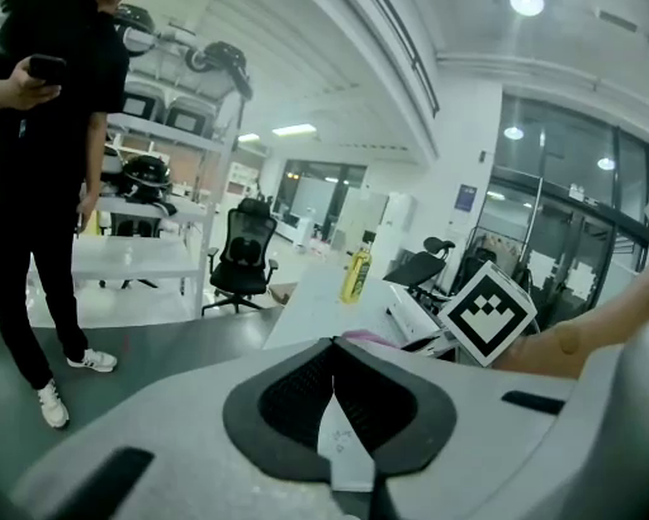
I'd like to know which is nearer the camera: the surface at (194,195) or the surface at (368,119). the surface at (194,195)
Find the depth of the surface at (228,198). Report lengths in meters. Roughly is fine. about 5.4 m
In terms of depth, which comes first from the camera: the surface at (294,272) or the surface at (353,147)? the surface at (294,272)
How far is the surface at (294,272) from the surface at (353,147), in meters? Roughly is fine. about 3.2 m
